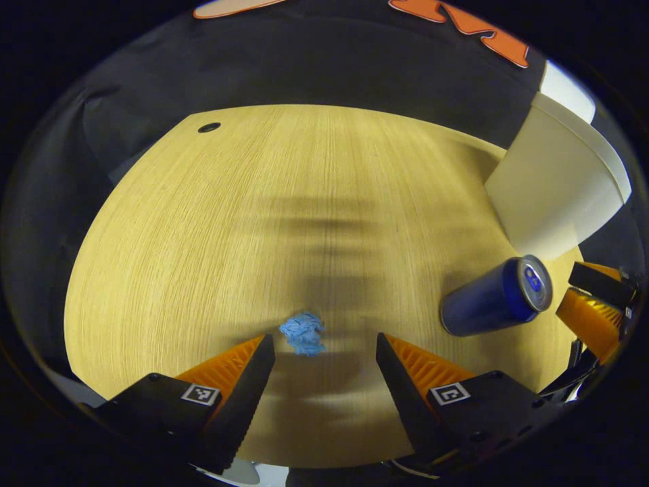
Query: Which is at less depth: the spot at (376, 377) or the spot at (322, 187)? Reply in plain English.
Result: It looks like the spot at (376, 377) is nearer.
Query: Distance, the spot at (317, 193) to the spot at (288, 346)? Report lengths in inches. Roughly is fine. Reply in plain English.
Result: Approximately 8 inches.
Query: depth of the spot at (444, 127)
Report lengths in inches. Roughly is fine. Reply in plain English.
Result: 16 inches, roughly.
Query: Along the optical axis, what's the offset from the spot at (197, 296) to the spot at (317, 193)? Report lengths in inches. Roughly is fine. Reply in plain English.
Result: by 3 inches
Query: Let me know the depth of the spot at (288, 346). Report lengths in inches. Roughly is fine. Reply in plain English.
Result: It's about 6 inches away.
